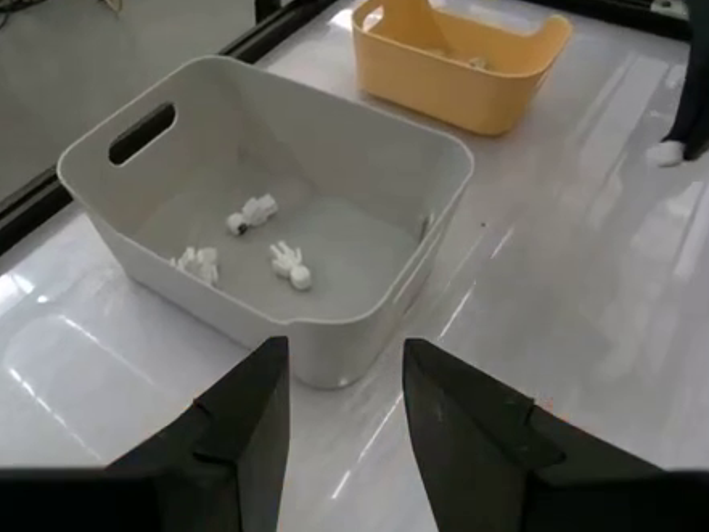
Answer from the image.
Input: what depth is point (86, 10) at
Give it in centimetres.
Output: 224.4
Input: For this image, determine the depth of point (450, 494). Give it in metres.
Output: 0.082
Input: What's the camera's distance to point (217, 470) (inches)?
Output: 2.1
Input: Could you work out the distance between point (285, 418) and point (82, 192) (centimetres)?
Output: 24.0
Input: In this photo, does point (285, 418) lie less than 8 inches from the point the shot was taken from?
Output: yes
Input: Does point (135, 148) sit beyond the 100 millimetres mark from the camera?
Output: yes
